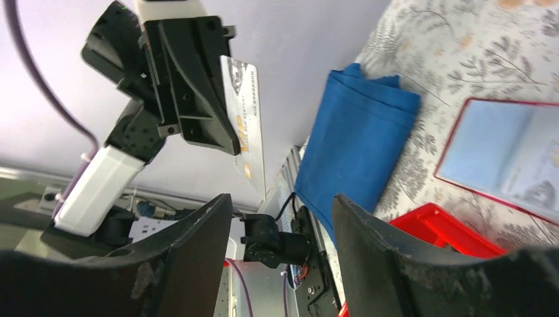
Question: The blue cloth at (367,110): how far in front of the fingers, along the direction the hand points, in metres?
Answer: 0.287

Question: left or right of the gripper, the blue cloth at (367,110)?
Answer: right

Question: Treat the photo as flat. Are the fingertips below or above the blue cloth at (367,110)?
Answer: below

